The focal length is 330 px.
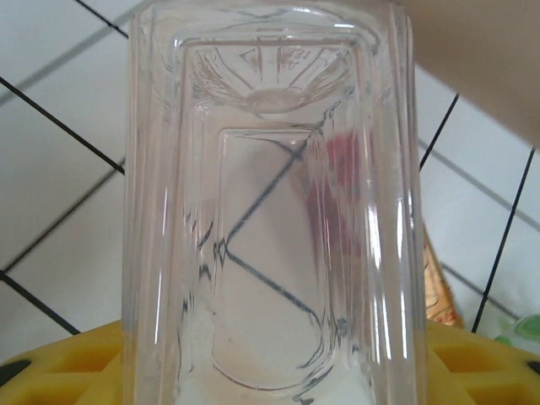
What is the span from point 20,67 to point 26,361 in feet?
0.929

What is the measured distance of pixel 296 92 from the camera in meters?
0.088

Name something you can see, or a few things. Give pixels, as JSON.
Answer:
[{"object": "clear plastic bottle", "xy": [270, 194]}]

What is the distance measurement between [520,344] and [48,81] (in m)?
0.428

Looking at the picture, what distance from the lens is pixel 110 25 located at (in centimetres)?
29.5

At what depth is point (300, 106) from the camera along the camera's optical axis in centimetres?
9.3

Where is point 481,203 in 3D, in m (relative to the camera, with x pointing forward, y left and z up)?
(0.315, -0.203, 0.001)

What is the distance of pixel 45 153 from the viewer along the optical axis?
9.50 inches

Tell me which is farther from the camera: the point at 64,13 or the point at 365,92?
the point at 64,13

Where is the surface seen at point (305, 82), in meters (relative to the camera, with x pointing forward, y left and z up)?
(0.083, -0.009, 0.030)

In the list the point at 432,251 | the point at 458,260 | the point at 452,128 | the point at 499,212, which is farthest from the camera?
the point at 452,128

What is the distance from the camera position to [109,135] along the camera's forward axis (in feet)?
0.842

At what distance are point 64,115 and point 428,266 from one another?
28.1cm

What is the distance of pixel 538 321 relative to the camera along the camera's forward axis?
271 millimetres

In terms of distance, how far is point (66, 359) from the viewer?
0.228 feet

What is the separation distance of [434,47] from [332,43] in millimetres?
411

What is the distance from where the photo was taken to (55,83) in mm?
262
